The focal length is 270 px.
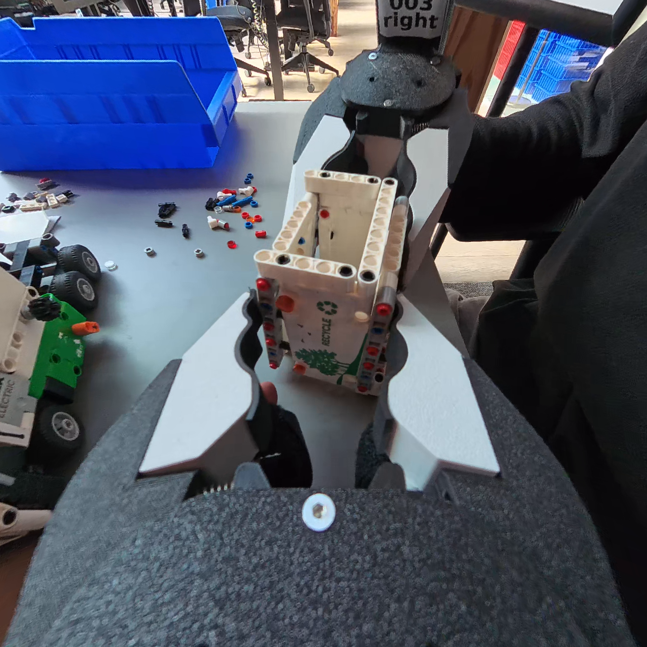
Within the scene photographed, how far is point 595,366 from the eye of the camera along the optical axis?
188 millimetres

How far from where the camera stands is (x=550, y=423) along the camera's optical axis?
0.229 m

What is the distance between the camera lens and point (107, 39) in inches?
14.80

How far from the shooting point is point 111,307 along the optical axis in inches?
8.62

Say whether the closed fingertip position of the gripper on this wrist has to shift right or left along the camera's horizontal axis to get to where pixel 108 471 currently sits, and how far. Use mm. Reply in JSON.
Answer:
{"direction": "left", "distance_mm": 47}

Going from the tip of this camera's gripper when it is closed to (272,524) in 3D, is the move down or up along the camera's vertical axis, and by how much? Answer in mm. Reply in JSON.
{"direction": "down", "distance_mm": 50}

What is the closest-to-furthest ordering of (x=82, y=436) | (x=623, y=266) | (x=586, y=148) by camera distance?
1. (x=82, y=436)
2. (x=623, y=266)
3. (x=586, y=148)

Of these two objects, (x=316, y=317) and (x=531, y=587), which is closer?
(x=531, y=587)

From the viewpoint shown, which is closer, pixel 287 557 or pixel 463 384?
pixel 287 557

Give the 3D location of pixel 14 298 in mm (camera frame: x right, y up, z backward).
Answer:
(-163, 13, -143)

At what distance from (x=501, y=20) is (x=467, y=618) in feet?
2.665

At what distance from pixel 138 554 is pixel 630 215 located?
29.0cm

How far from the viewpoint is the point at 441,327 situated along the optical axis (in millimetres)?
208

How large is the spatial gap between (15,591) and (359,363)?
19.2cm

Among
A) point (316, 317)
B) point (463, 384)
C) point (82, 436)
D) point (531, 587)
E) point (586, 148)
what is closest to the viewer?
point (531, 587)

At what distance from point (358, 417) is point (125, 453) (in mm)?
130

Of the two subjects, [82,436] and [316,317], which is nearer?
[316,317]

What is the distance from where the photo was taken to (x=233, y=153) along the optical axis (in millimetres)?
364

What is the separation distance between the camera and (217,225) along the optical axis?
0.272 meters

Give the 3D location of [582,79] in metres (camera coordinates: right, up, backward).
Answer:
(2.170, 2.040, -2.272)

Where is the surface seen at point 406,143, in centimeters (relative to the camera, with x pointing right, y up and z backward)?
(5.0, 10.9, -16.5)

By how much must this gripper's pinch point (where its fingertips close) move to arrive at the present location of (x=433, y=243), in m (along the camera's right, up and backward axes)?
(0.290, 0.196, -0.563)

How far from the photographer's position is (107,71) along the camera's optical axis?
25.5 centimetres

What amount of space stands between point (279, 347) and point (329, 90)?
6.91 inches

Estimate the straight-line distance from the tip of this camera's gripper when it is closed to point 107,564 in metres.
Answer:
0.126

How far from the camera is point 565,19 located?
35.1 cm

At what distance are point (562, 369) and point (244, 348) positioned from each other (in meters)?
0.264
